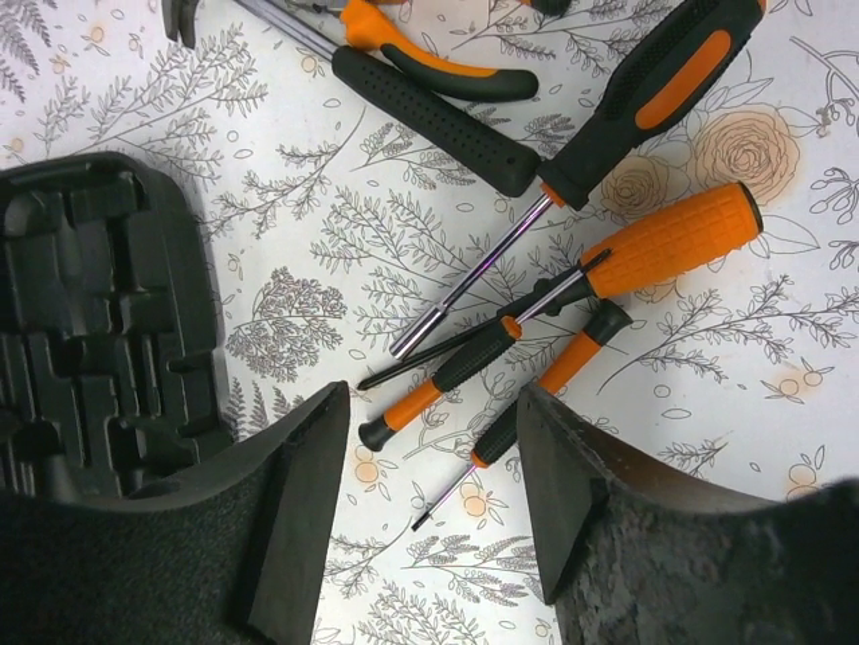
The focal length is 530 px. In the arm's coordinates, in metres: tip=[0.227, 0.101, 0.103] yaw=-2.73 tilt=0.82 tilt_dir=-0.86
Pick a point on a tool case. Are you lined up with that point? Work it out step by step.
Tool case: at (109, 332)
Where the gripper would land if it went straight down: (489, 355)
Gap right in the picture ≈ -0.202 m
Gap up in the picture ≈ 0.004 m
Picture right, in the arm's axes = (cos(yaw), sin(yaw)) = (cos(-2.73), sin(-2.73)) = (-0.916, -0.400)
Picture up, in the arm's axes = (-sin(yaw), cos(yaw)) = (0.400, -0.916)
Move = gap right × picture right + gap up × picture up = -0.202 × (-0.916, -0.400) + 0.004 × (0.400, -0.916) = (0.187, 0.077) m
Goal = tip + move = (0.227, 0.101) + (0.187, 0.077) = (0.414, 0.178) m
Distance to move = √(0.187² + 0.077²) = 0.202 m
Lined up (within 0.02 m)? 0.202 ≥ 0.02, so no
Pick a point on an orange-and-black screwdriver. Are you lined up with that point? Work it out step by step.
Orange-and-black screwdriver: at (708, 225)
Where the gripper would land if it went straight down: (489, 355)
Gap right in the picture ≈ 0.081 m
Gap up in the picture ≈ 0.052 m
Picture right, in the arm's axes = (cos(yaw), sin(yaw)) = (cos(-2.73), sin(-2.73)) = (-0.916, -0.400)
Picture up, in the arm's axes = (-sin(yaw), cos(yaw)) = (0.400, -0.916)
Move = gap right × picture right + gap up × picture up = 0.081 × (-0.916, -0.400) + 0.052 × (0.400, -0.916) = (-0.053, -0.080) m
Goal = tip + move = (0.227, 0.101) + (-0.053, -0.080) = (0.174, 0.021) m
Distance to move = √((-0.053)² + (-0.080)²) = 0.096 m
Lined up (within 0.02 m)? 0.096 ≥ 0.02, so no
